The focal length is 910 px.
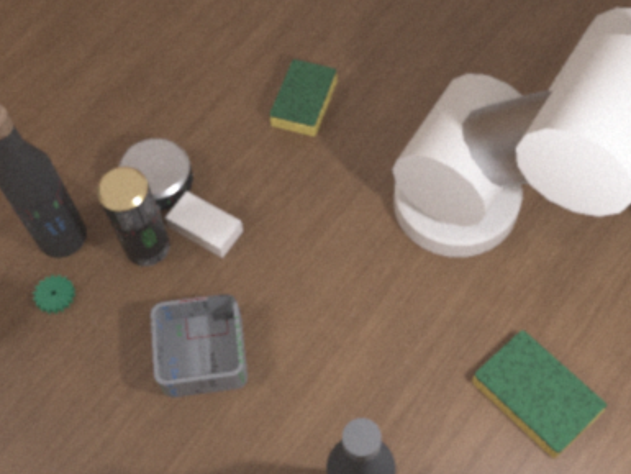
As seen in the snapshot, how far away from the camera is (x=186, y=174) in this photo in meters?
1.054

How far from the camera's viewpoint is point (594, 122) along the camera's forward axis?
75.5 centimetres

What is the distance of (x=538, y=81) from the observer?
3.735ft

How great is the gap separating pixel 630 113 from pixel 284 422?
0.451 metres

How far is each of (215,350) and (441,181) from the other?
0.301 m

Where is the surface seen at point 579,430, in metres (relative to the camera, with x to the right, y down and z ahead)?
(0.262, 0.192, 0.897)

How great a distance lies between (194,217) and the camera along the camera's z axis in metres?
1.036

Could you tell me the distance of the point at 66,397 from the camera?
96.1 cm

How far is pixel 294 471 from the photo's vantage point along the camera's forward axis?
913mm

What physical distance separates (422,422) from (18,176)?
1.578 ft

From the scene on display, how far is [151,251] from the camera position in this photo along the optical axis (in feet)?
3.294

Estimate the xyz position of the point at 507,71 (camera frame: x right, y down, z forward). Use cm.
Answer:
(23.8, -20.5, 114.8)

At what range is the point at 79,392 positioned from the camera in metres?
0.963
